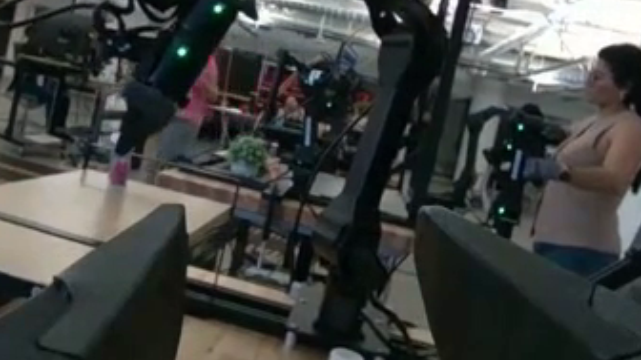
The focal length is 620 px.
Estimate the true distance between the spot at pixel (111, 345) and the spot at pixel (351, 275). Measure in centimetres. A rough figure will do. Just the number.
70

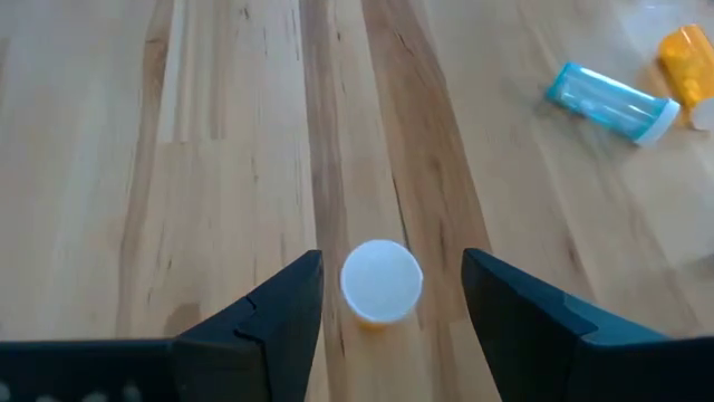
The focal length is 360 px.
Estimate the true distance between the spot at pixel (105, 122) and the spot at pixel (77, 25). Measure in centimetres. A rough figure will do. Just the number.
9

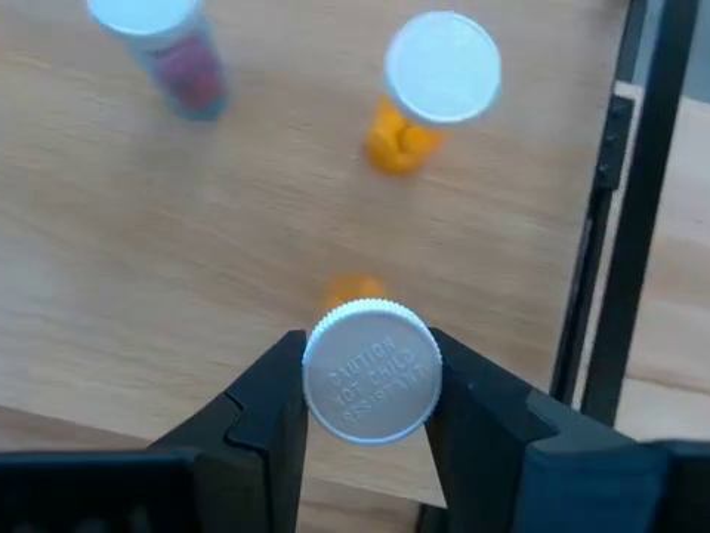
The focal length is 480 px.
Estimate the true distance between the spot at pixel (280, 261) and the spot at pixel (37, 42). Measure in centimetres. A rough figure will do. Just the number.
12

